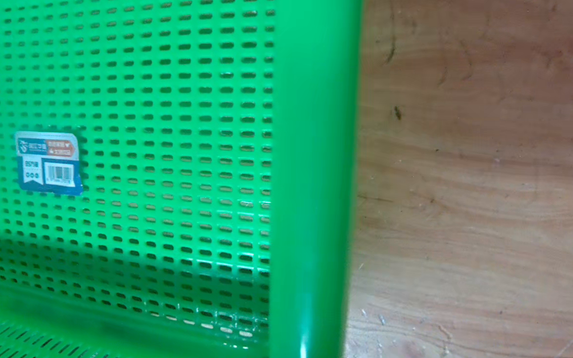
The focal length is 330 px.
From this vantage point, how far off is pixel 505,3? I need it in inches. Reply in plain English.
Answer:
Pixel 505,3 has a depth from the camera of 5 in.
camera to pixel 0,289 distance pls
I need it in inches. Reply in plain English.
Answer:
Pixel 0,289 lies at roughly 9 in from the camera.
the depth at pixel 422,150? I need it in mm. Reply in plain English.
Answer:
Relative to the camera, pixel 422,150 sits at a depth of 153 mm.
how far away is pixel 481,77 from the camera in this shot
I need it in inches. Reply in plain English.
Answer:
Pixel 481,77 has a depth from the camera of 6 in.
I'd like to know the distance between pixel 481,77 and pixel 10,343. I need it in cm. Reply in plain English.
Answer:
As the crow flies, pixel 481,77 to pixel 10,343 is 27 cm.
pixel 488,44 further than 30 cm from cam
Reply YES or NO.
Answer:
NO.
